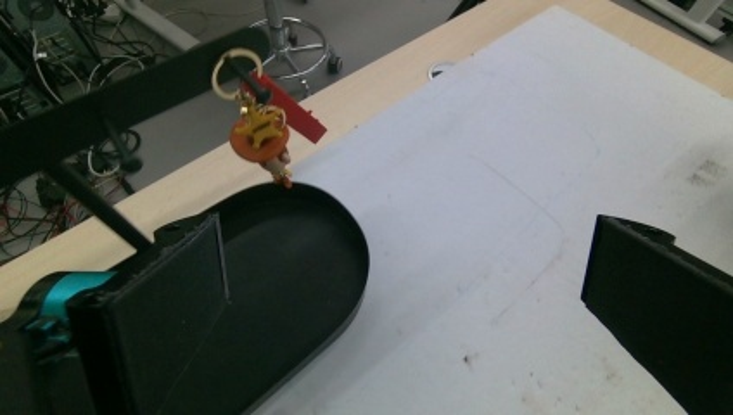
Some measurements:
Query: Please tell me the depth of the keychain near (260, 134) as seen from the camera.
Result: 23.7 cm
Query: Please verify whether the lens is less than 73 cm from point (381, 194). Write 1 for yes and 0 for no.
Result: 1
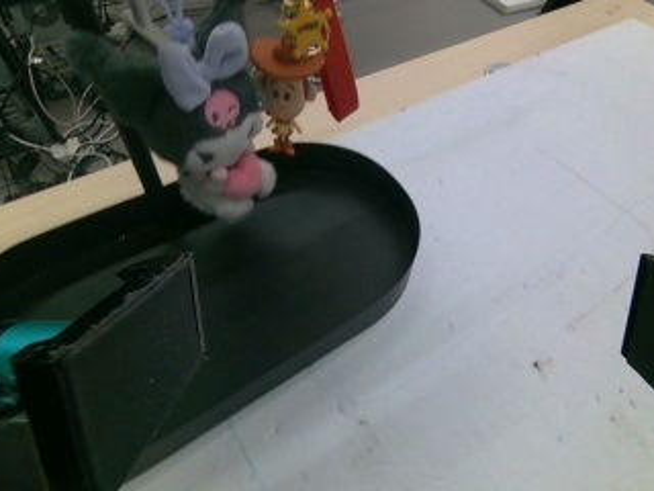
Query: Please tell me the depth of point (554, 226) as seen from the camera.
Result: 33.2 cm
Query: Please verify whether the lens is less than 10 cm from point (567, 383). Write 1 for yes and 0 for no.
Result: 0
